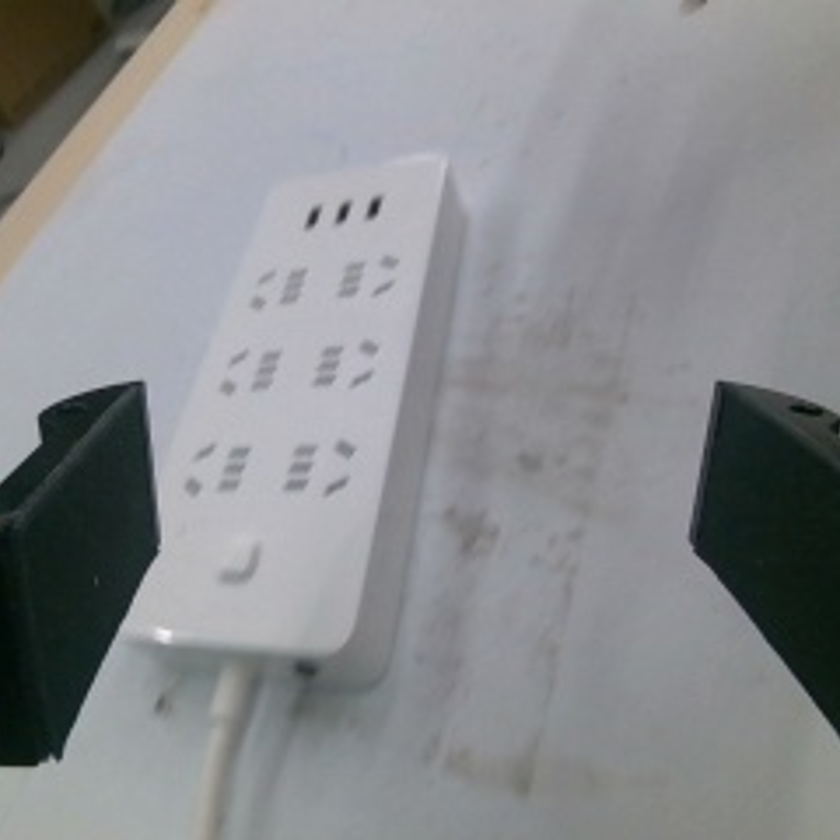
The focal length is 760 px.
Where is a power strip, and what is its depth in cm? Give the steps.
Pixel: (306, 421)
Opposite edges: (170, 459), (414, 519)
Size in the image = √((414 - 170)² + (519 - 459)²) = 251 px
Actual size ≈ 9.0 cm
Depth = focal length × actual size / size in the image = 760 × 9.0 / 251 = 27.3 cm
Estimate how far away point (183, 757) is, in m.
0.235
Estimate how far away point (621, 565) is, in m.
0.222
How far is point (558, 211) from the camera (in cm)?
31.8
